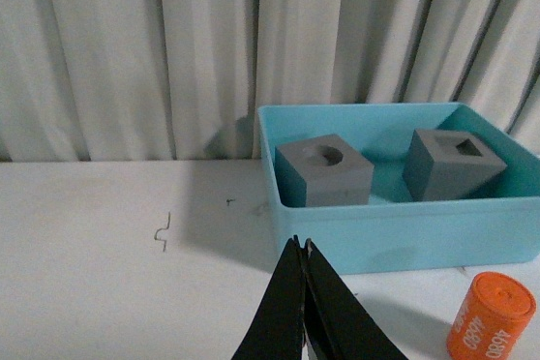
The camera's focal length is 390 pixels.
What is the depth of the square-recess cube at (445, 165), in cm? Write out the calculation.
True span ≈ 12.2 cm
Opposite edges: (406, 164), (504, 168)
Span in pixels = √((504 - 406)² + (168 - 164)²) = 98 px
Distance = focal length × true span / span in pixels = 390 × 12.2 / 98 = 48.6 cm
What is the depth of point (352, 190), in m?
0.455
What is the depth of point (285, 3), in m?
0.479
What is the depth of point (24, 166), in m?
0.615
